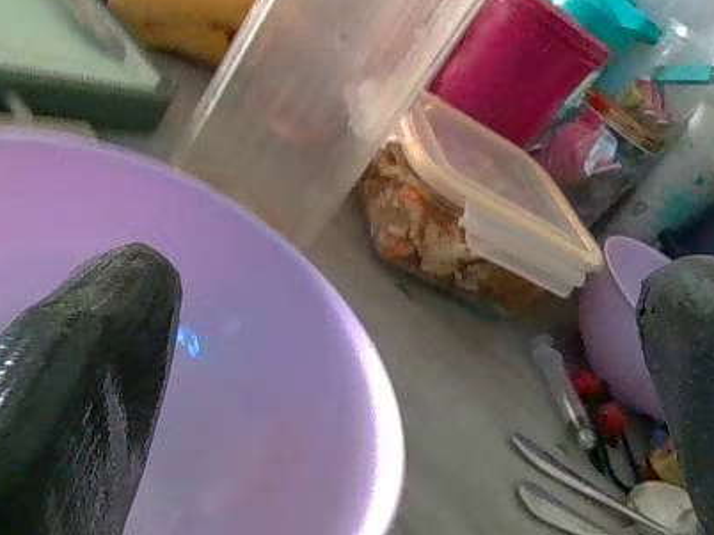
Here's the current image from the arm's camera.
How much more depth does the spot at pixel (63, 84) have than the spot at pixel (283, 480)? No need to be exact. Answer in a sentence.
The front-to-back separation from the spot at pixel (283, 480) back to the spot at pixel (63, 84) is 12 centimeters.

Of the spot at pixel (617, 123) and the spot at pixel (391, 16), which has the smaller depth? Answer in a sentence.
The spot at pixel (617, 123) and the spot at pixel (391, 16) differ in depth, and the closer of them is the spot at pixel (391, 16).

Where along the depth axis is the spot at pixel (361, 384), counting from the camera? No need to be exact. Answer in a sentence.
The camera sees the spot at pixel (361, 384) at a depth of 20 centimeters.

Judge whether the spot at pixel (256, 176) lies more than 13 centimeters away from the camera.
Yes.

